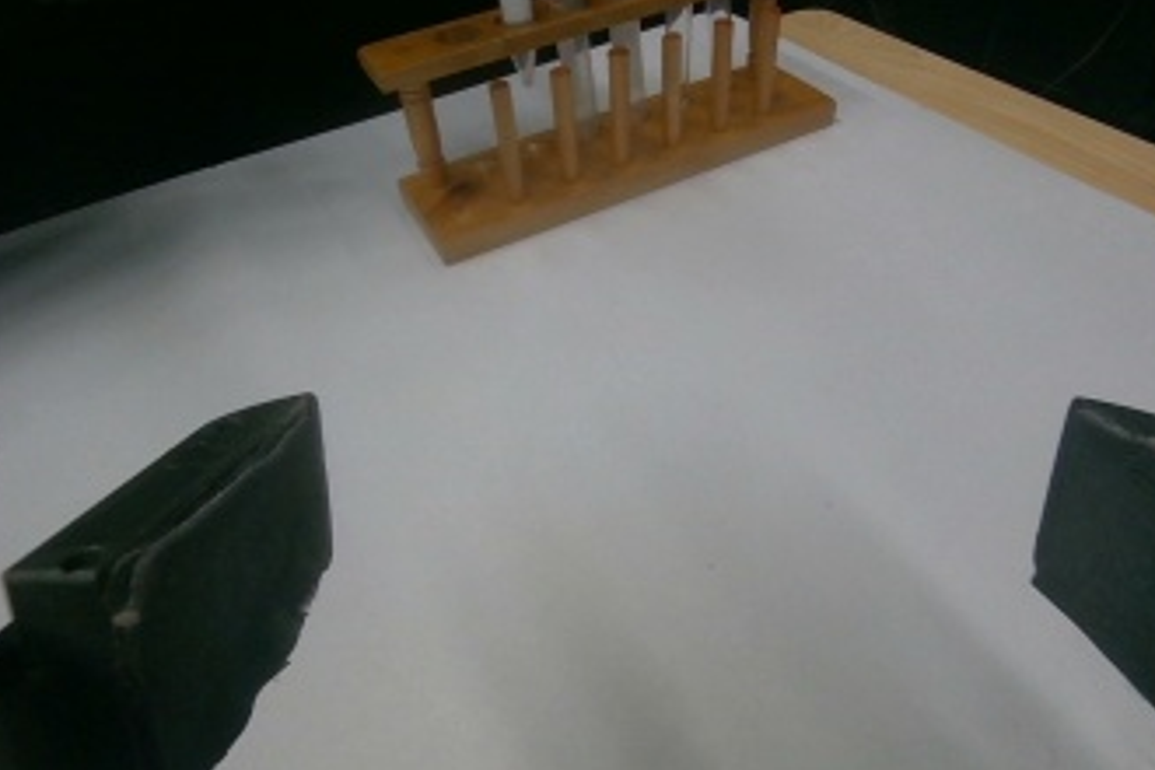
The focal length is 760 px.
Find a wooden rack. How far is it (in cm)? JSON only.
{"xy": [488, 197], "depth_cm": 38.4}
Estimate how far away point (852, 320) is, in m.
0.32
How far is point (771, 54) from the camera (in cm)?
41.8
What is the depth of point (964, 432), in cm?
27.7
